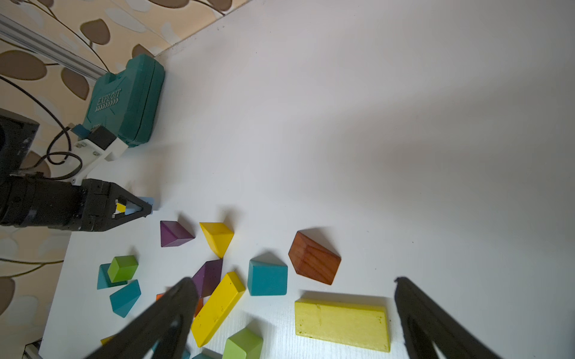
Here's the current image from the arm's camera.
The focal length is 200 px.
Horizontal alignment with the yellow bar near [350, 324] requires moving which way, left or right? right
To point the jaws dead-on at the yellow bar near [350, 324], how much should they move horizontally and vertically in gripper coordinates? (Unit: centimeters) right 5.4 centimeters, then down 11.0 centimeters
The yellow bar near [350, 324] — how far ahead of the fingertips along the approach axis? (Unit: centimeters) 4.7 centimeters
